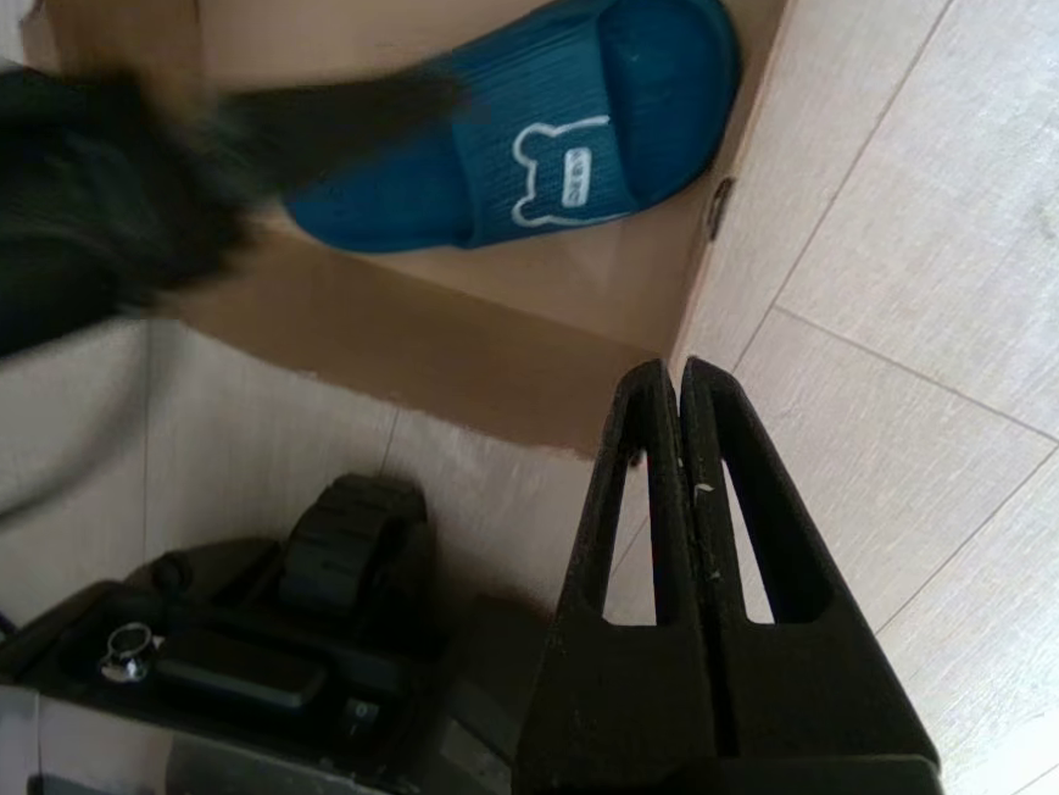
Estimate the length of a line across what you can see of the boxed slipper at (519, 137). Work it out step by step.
True size: about 10.0 cm
Edge pixels: (475, 39), (561, 230)
Apparent size = sqrt((561 - 475)^2 + (230 - 39)^2) = 209 px
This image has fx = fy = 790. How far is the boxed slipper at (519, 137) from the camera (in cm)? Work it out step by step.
Distance = focal length * true size / apparent size = 790 * 10.0 / 209 = 37.8 cm
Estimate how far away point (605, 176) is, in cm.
39.9
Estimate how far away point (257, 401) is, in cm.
61.8
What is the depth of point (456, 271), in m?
0.498
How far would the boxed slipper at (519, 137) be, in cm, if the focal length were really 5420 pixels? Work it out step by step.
Distance = focal length * true size / apparent size = 5420 * 10.0 / 209 = 259.3 cm
